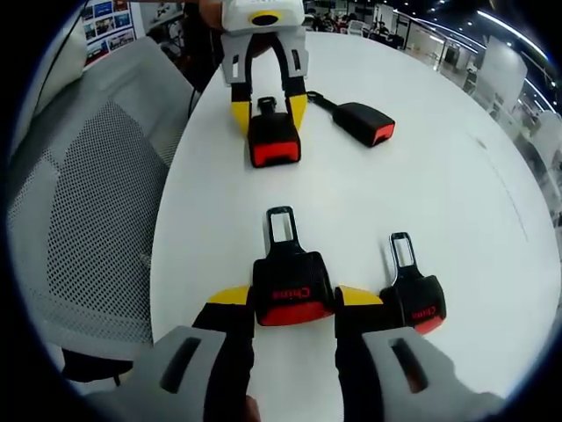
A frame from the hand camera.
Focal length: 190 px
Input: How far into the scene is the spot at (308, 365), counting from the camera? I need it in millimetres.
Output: 96 mm.
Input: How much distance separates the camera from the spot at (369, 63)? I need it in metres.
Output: 0.433 m.
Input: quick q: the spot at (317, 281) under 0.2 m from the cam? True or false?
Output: True.
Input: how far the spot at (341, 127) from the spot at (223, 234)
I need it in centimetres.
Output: 20.1 cm.
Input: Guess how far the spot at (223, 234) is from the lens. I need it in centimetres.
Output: 15.1 cm.
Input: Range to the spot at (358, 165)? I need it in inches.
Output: 7.6 in.
